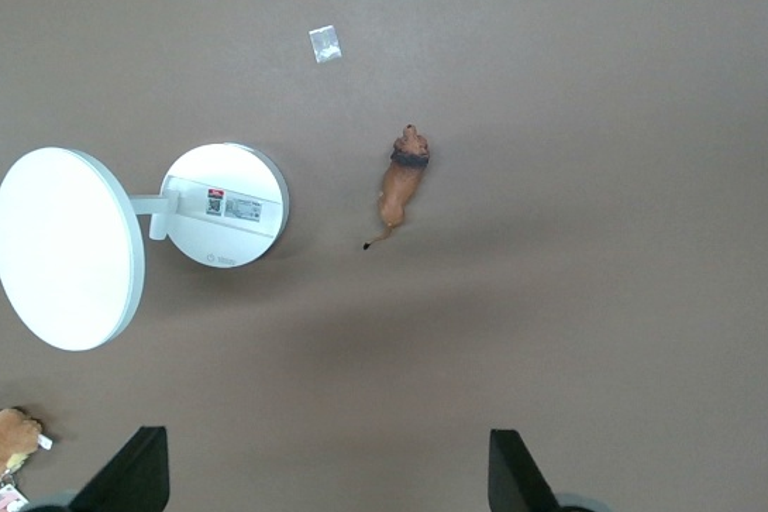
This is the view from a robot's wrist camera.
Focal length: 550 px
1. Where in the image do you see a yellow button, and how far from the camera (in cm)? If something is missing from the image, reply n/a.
n/a
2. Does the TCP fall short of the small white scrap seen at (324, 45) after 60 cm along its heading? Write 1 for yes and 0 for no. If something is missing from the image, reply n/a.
0
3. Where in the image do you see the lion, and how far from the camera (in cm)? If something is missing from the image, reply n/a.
(402, 182), 49.2 cm
